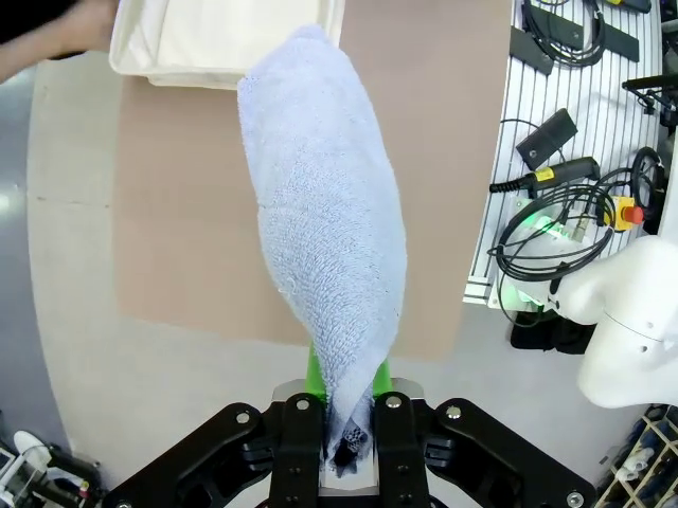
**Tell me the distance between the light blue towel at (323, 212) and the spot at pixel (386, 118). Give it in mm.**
435 mm.

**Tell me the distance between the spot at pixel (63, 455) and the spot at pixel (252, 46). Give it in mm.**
2637 mm.

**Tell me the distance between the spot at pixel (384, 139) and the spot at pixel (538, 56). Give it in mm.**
414 mm.

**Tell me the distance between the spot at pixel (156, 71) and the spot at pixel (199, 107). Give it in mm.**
122 mm.

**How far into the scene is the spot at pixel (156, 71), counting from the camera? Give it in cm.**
39.6 cm.

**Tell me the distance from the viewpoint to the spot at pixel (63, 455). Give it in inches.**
70.4 in.

